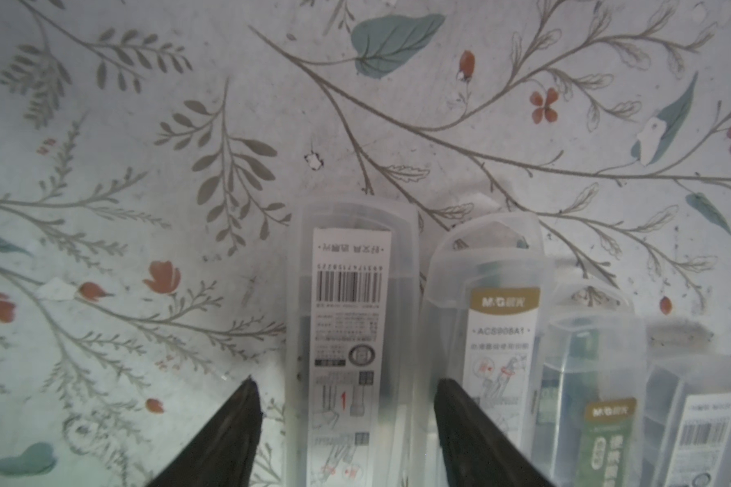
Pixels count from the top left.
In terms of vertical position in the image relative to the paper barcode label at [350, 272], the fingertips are further down.
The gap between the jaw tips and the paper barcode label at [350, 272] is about 4.0 centimeters.
